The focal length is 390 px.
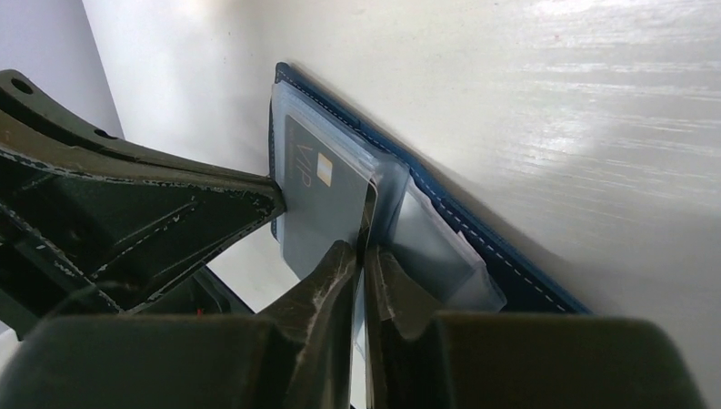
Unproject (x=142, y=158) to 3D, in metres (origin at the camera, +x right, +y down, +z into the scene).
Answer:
(-0.092, -0.020, 0.165)

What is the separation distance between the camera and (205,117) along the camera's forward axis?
0.928 ft

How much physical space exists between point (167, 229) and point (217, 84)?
116 mm

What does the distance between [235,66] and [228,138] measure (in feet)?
0.18

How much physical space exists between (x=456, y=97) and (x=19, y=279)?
168mm

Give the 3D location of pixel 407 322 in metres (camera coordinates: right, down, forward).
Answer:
(0.009, 0.022, 0.073)

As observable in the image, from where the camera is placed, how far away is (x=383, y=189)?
0.427 ft

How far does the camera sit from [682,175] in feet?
0.24

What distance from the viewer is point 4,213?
0.450ft

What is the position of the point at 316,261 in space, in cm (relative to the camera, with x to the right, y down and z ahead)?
(-2.0, 2.6, 18.0)

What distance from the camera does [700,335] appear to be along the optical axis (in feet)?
0.26

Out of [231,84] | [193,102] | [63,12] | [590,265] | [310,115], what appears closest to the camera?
[590,265]

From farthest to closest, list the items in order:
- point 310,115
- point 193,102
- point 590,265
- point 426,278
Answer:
1. point 193,102
2. point 310,115
3. point 426,278
4. point 590,265

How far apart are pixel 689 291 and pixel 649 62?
0.05m

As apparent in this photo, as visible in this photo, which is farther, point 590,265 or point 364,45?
point 364,45

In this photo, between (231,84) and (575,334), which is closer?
(575,334)

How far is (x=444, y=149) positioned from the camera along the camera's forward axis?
0.12 meters

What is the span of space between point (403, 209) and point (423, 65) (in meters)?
0.05

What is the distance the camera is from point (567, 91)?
0.09 metres

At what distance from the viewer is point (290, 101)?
161 millimetres

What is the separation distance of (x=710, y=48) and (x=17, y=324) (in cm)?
22.3

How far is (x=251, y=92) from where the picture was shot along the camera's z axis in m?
0.21
